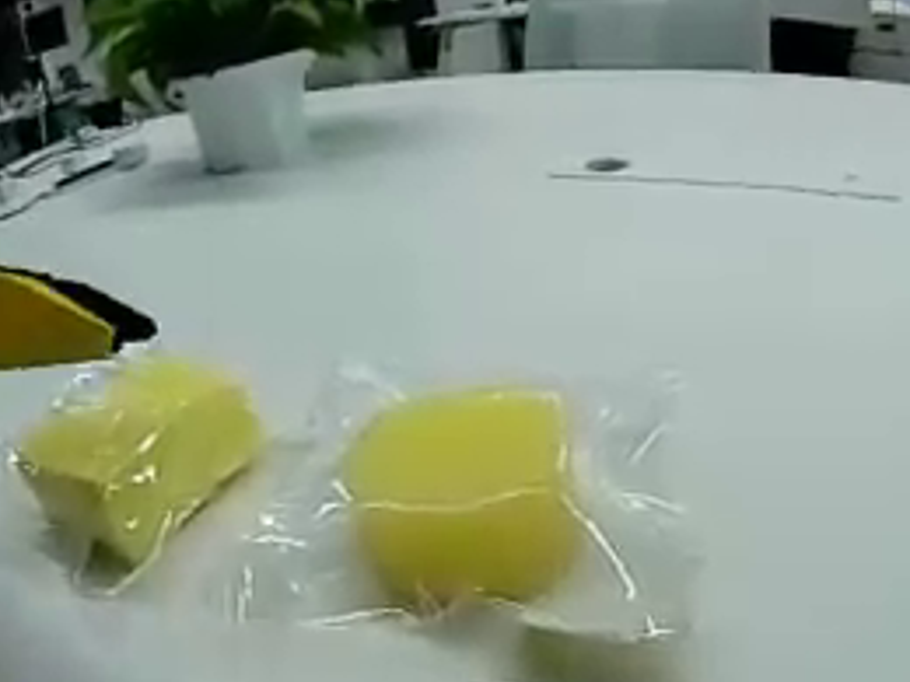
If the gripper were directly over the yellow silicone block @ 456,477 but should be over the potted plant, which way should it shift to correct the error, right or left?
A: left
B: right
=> A
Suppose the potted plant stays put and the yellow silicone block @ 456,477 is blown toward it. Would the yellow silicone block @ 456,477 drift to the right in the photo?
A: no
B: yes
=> A
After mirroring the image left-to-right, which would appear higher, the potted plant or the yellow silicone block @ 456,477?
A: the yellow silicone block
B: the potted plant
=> B
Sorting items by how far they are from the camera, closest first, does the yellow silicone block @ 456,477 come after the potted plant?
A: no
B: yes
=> A
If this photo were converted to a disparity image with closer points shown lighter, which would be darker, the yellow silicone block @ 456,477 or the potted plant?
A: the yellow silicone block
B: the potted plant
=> B
